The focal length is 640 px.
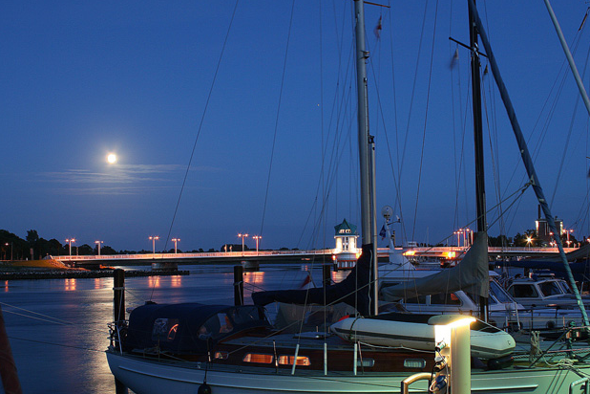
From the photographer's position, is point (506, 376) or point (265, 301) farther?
point (265, 301)

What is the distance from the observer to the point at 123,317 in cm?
1779

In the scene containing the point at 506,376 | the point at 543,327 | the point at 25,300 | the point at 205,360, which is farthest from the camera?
the point at 25,300

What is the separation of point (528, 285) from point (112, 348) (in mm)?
13598

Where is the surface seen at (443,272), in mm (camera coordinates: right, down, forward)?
(3542, 1794, 15067)

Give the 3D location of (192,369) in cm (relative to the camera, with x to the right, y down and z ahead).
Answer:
(-198, 333, 1226)

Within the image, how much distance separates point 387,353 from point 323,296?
2892mm

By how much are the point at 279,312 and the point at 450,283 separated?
13.0 feet

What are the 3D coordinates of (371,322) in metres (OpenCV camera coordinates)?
(1.33, 2.17, 10.92)

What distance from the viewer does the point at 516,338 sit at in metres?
14.2

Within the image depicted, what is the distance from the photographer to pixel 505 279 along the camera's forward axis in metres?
22.6

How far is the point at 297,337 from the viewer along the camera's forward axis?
1220 cm

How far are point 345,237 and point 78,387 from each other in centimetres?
5616

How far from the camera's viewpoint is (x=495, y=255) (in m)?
28.4

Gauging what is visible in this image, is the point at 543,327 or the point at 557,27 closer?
the point at 557,27

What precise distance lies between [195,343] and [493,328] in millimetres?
5895

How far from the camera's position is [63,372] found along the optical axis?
22340 mm

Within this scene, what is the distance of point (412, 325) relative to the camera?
10.6 metres

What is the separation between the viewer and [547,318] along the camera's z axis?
17386 millimetres

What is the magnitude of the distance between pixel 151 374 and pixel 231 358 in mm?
2141

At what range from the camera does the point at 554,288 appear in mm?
21944

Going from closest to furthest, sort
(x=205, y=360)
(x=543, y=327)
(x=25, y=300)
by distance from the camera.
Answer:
(x=205, y=360) < (x=543, y=327) < (x=25, y=300)

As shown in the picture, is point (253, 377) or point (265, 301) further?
point (265, 301)
